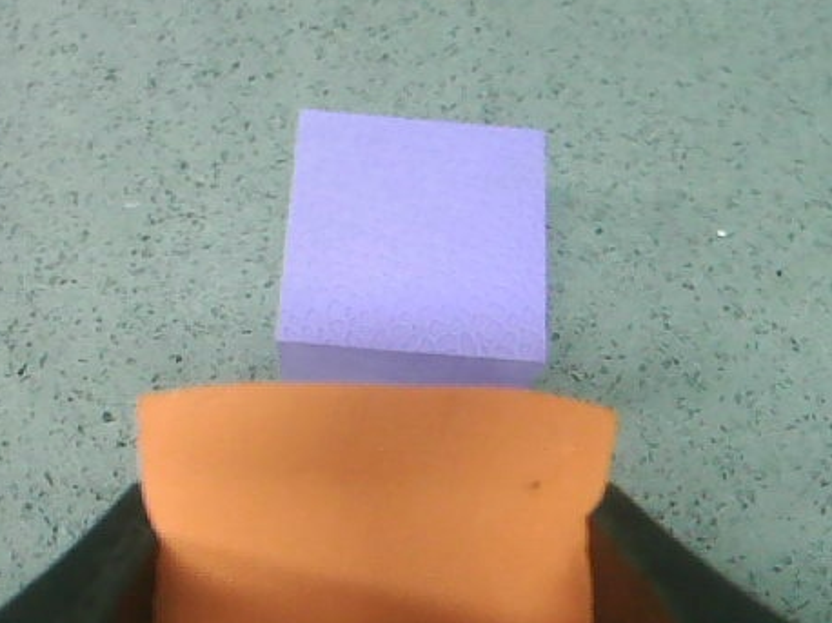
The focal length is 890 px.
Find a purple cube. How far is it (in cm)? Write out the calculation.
Pixel: (415, 251)
Opposite edges: (286, 245), (546, 253)
Size in the image = sqrt((546 - 286)^2 + (253 - 245)^2) = 260 px
True size ≈ 6.0 cm
Depth = focal length * true size / size in the image = 890 * 6.0 / 260 = 20.5 cm
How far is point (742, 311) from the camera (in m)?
0.27
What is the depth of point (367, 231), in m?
0.20
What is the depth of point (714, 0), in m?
0.31
